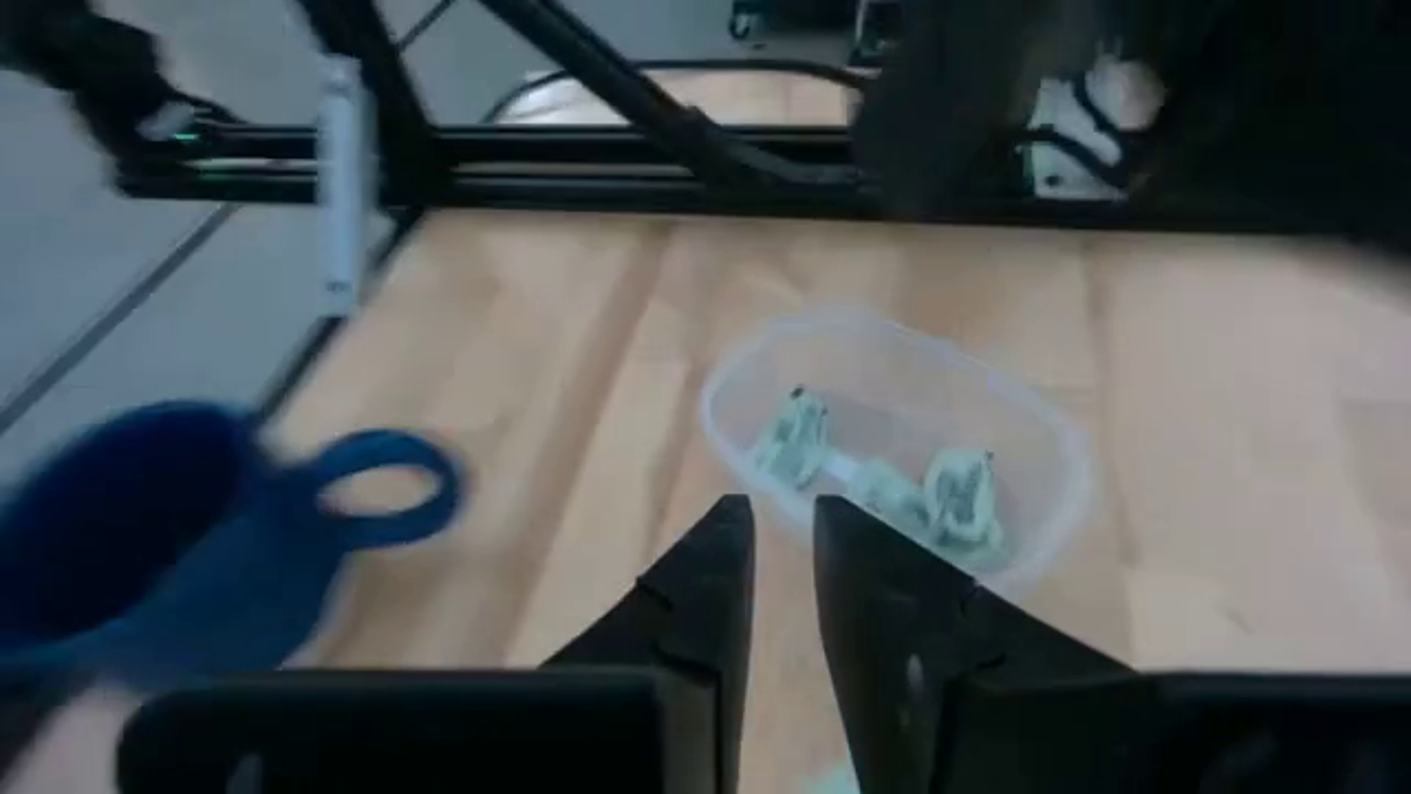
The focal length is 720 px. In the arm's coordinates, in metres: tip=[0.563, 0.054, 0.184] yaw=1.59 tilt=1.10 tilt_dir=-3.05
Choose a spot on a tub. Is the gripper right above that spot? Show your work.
Tub: at (896, 451)
Going straight down, the gripper lands: below the image
Offset right in the image: about 0.051 m
Offset up in the image: about 0.138 m
Image right, in the arm's axes = (cos(yaw), sin(yaw)) = (cos(1.59), sin(1.59)) = (-0.019, 1.000)
Image up, in the arm's axes = (-sin(yaw), cos(yaw)) = (-1.000, -0.019)
Move = offset right * image right + offset up * image up = 0.051 * (-0.019, 1.000) + 0.138 * (-1.000, -0.019) = (-0.139, 0.048) m
New position = tip + move = (0.563, 0.054) + (-0.139, 0.048) = (0.424, 0.102) m
Length of the move = sqrt((-0.139)^2 + 0.048^2) = 0.147 m
Lined up (within 0.02 m)? 0.147 >= 0.02, so no
